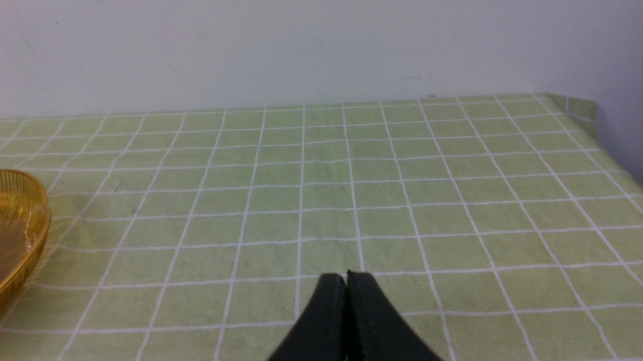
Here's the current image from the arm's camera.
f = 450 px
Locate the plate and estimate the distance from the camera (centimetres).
(20, 225), 37.5 cm

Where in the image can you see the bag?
not in this picture

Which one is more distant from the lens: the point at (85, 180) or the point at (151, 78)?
the point at (151, 78)

